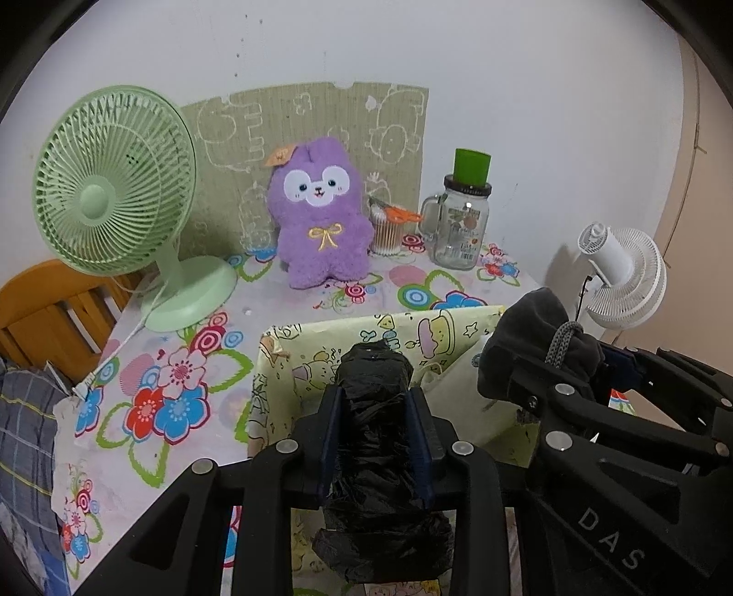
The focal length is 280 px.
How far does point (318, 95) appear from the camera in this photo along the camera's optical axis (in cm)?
31.7

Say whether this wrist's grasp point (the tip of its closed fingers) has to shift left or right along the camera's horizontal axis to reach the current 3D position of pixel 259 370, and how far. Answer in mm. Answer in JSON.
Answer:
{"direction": "left", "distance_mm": 67}

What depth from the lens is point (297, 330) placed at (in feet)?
0.622

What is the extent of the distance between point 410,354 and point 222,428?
18.7cm

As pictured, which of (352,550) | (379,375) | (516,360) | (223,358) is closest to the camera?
(352,550)

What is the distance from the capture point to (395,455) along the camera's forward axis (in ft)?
0.326

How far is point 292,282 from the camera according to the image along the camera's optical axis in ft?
1.231

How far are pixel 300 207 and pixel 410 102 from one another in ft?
0.842

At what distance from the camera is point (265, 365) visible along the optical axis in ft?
0.553

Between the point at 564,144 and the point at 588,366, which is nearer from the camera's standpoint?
the point at 588,366

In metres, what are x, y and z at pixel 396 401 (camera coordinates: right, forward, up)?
(0.011, 0.111, -0.033)

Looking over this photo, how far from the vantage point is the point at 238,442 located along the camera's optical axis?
8.59 inches

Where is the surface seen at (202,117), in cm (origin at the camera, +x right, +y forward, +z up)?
(-25.2, 28.6, 30.7)

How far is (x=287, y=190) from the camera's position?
1.105 feet

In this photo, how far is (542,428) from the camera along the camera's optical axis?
63 mm

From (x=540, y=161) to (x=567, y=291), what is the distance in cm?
48.9

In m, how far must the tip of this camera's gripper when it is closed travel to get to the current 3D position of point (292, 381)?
0.104

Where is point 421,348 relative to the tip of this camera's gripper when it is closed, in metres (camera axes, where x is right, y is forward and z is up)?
(0.041, 0.087, 0.013)

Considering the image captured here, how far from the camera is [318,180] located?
1.111 ft

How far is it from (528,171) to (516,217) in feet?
0.377

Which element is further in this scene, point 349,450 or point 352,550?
point 349,450

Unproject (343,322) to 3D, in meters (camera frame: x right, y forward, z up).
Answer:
(-0.018, 0.195, -0.002)

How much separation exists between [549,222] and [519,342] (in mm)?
652

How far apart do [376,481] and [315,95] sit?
0.461 metres

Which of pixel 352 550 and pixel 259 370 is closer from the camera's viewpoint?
pixel 352 550

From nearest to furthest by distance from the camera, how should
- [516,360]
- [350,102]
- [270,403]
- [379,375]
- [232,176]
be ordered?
[516,360], [379,375], [270,403], [350,102], [232,176]

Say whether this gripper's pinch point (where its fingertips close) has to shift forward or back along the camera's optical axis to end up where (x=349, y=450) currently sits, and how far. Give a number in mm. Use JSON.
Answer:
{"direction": "back", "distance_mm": 30}
